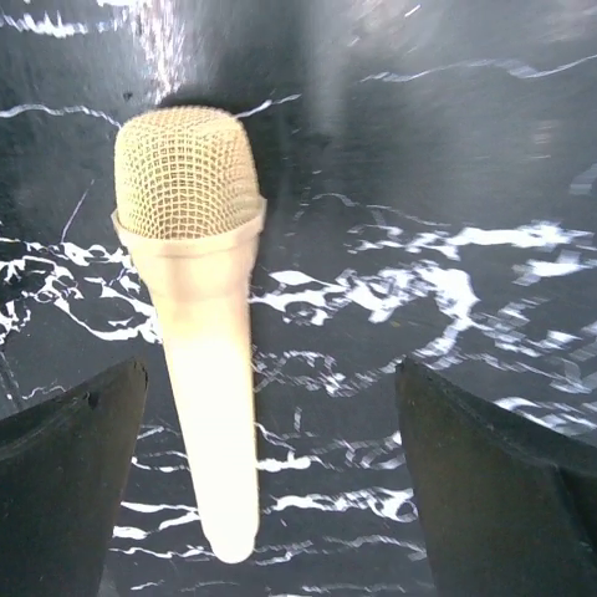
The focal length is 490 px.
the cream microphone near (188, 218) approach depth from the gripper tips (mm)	30
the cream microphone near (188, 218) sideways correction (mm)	left: 23
